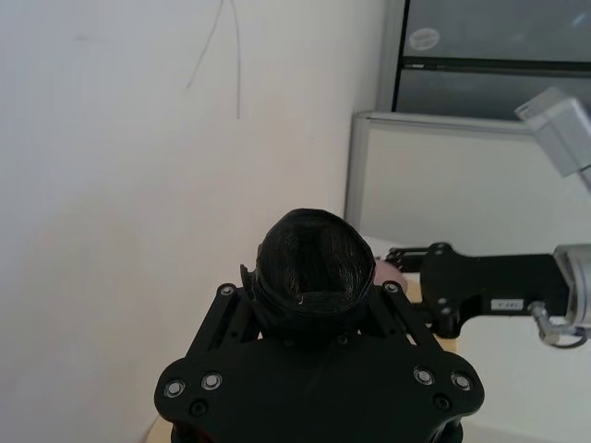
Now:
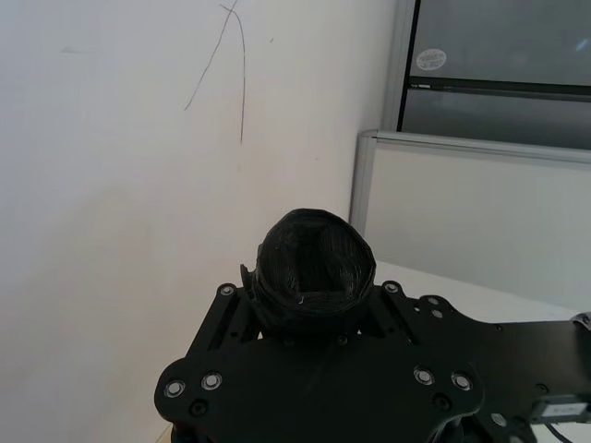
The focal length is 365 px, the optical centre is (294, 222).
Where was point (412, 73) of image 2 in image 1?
[405, 53]
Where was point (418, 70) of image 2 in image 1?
[411, 50]
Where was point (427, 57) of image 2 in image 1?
[420, 37]
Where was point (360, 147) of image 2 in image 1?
[355, 127]
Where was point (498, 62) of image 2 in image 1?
[491, 40]
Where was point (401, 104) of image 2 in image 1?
[395, 84]
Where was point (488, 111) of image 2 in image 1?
[481, 89]
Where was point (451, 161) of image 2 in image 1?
[444, 139]
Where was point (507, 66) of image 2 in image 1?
[500, 44]
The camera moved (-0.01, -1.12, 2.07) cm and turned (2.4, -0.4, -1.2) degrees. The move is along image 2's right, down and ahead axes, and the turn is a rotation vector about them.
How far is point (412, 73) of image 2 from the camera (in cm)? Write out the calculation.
Match in image 1: (405, 53)
Lens distortion: small
With the camera's turn undone = (405, 53) rotated by (-2.4, 0.4, 1.2) degrees = (409, 73)
Disparity in x = 409 - 412 = -3 px, too small to triangulate
Estimated depth ≈ 124.8 cm
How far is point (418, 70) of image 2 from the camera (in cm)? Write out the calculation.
Match in image 1: (411, 50)
Lens distortion: small
With the camera's turn undone = (411, 50) rotated by (-2.4, 0.4, 1.2) degrees = (415, 70)
Disparity in x = 415 - 418 = -3 px, too small to triangulate
Estimated depth ≈ 123.7 cm
